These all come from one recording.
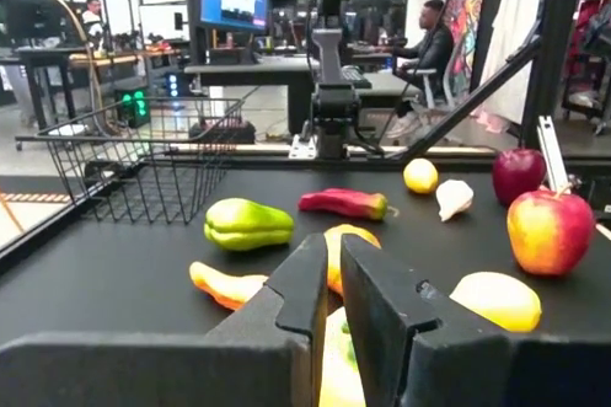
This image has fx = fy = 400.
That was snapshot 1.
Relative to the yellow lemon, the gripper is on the left.
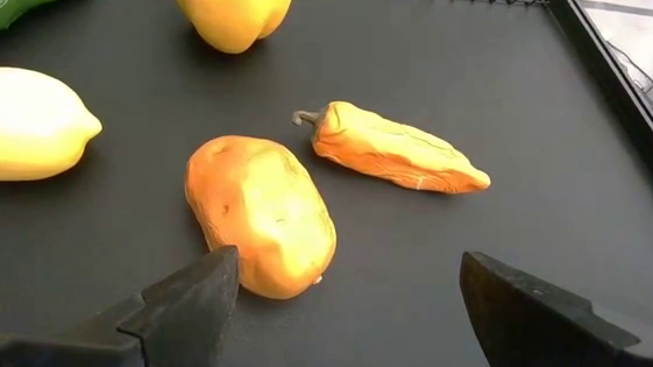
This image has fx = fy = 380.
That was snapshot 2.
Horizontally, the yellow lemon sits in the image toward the left.
